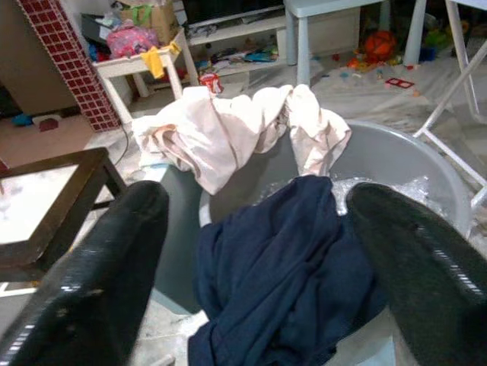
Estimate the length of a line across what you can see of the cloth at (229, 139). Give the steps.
True size ≈ 31.6 cm
Opposite edges: (136, 141), (349, 138)
Size in pixels = √((349 - 136)² + (141 - 138)²) = 213 px
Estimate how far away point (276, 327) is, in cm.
26.1
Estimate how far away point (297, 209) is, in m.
0.34
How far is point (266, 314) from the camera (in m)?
0.27
